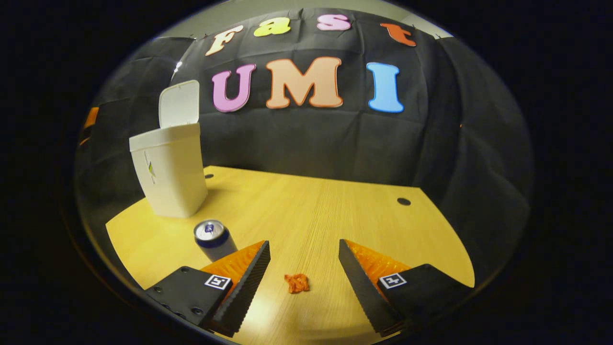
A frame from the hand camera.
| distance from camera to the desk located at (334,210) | 18.1 inches |
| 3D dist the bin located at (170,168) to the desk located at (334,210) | 18.8 inches |
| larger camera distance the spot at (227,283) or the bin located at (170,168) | the bin located at (170,168) |
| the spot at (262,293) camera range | 7.8 inches |
